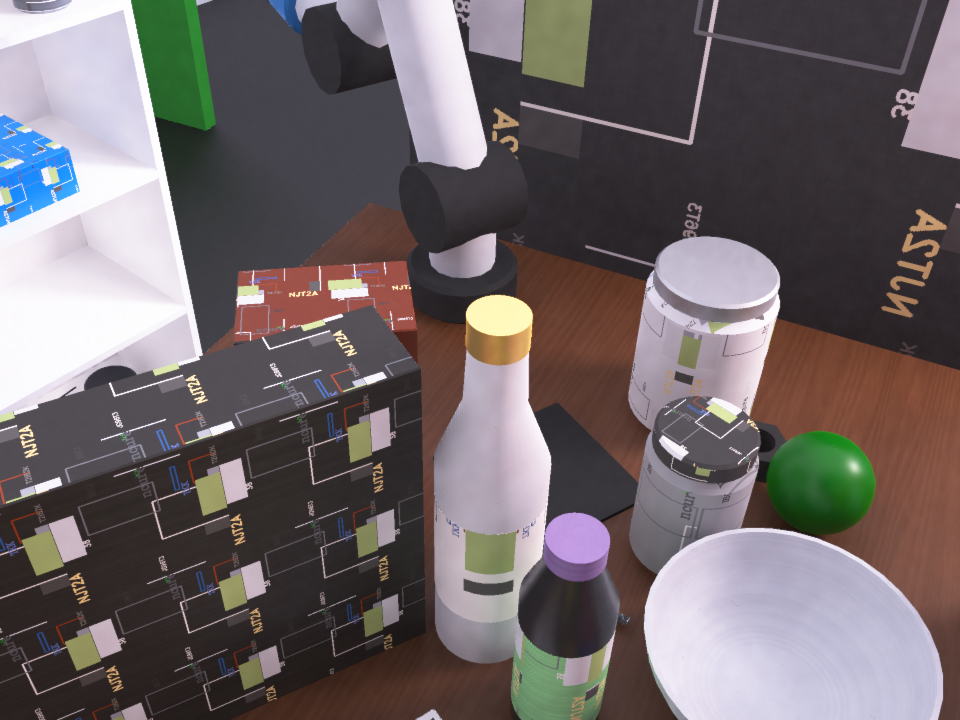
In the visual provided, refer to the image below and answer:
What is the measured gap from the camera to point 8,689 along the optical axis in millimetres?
444

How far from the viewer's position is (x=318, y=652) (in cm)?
54.5

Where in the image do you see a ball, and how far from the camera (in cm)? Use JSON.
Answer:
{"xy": [821, 483], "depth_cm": 61.1}

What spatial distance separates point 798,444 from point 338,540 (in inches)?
12.08

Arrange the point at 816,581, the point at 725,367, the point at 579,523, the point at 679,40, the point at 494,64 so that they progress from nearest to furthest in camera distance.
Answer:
the point at 579,523, the point at 816,581, the point at 725,367, the point at 679,40, the point at 494,64

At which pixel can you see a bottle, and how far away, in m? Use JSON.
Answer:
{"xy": [565, 624], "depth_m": 0.464}

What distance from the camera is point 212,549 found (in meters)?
0.456

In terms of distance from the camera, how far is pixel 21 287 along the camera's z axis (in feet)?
4.922

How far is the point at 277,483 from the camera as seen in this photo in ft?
1.481

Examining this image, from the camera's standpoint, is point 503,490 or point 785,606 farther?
point 785,606

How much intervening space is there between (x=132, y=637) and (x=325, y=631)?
0.356 ft

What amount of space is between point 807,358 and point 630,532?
0.829 feet

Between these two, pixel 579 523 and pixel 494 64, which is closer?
pixel 579 523

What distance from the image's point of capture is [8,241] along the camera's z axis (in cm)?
119.9

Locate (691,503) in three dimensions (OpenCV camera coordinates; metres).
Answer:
(0.121, 0.082, 0.568)

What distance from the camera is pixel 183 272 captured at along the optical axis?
1441 millimetres

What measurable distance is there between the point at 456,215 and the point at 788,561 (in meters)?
0.342

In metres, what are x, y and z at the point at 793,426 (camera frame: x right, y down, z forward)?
(0.231, 0.049, 0.731)

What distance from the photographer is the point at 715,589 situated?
23.17 inches
